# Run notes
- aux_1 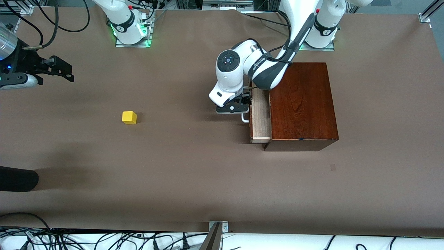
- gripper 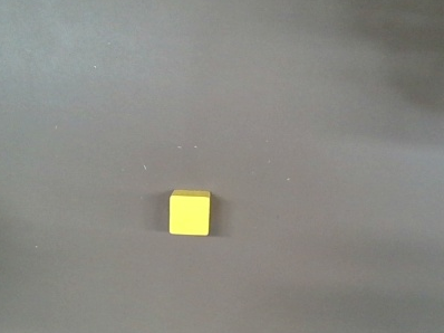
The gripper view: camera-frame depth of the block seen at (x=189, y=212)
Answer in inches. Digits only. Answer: 21.3
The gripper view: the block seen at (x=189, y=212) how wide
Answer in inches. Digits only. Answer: 2.1
